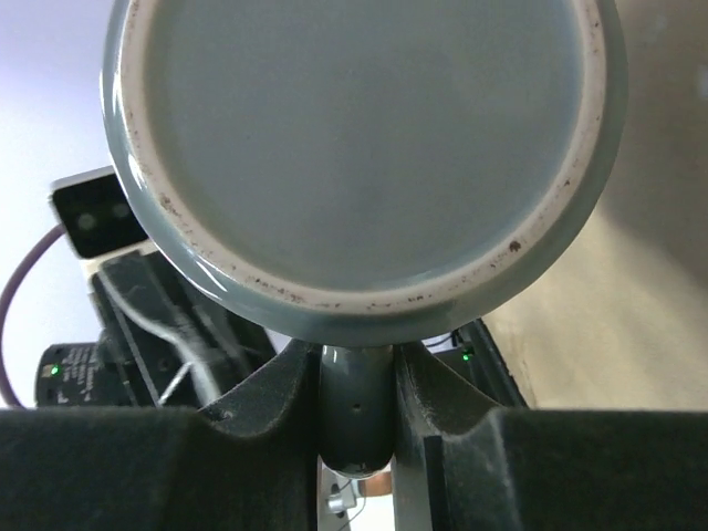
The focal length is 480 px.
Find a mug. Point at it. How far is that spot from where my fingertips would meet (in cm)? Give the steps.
Where the fingertips would meet: pixel (358, 322), depth: about 15.0 cm
Mug: pixel (363, 146), depth: about 9.2 cm
Forward = object depth - fingertip depth = 9.2 - 15.0 = -5.8 cm
Right of the fingertips: about 0.1 cm
Down from the fingertips: about -4.0 cm
Distance = sqrt(forward^2 + right^2 + down^2) = sqrt((-5.8)^2 + 0.1^2 + (-4.0)^2) = 7.0 cm
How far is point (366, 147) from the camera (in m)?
0.092
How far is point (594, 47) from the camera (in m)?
0.091
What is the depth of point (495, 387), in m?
0.379
